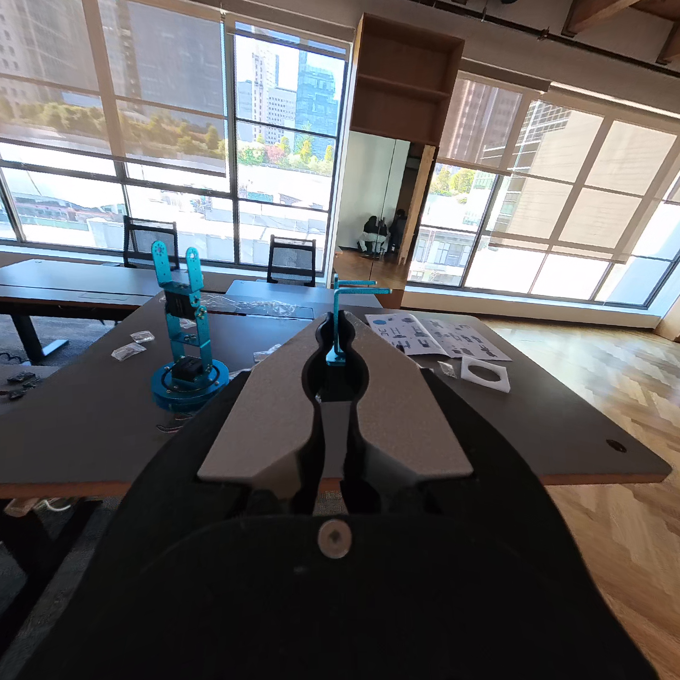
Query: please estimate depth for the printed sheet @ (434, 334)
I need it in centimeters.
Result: 97.5 cm
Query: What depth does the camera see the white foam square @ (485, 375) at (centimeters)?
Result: 78.0 cm
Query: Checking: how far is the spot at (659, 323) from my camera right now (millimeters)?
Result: 4926 mm
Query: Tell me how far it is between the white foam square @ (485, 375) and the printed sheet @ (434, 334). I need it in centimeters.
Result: 23.9 cm
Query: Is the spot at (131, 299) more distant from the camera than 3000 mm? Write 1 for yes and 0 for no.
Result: 0
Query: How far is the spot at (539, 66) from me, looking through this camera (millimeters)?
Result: 2979 mm
